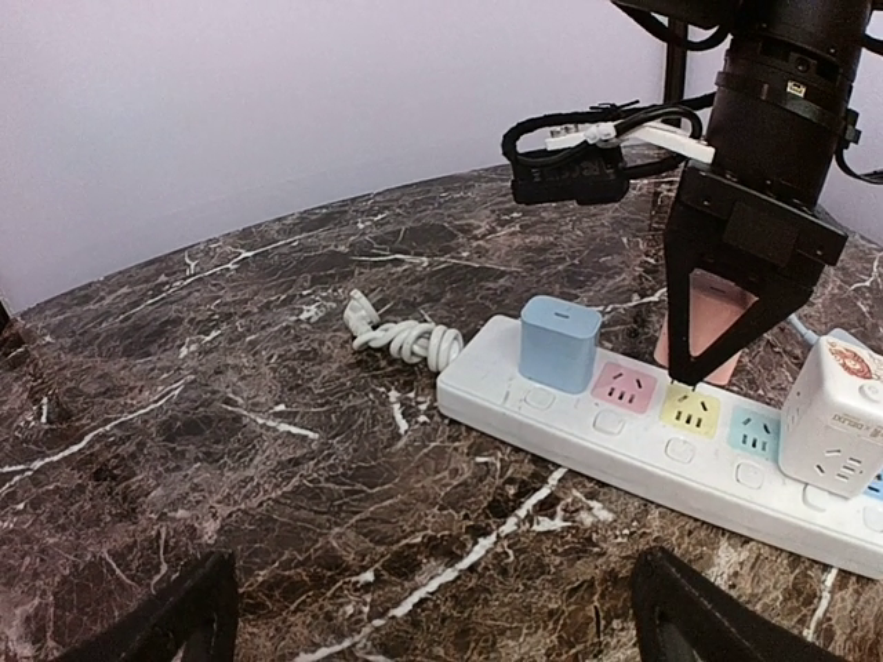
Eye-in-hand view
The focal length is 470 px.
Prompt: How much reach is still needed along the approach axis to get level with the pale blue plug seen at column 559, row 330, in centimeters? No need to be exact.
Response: 16

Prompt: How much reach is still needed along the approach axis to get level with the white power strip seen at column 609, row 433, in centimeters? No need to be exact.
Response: 13

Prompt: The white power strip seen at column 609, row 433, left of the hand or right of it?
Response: right

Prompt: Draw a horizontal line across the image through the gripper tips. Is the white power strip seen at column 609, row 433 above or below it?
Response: above

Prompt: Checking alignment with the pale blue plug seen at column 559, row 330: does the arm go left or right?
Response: right

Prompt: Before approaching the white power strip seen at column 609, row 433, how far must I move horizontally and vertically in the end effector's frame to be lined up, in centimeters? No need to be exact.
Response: right by 9, then down by 6

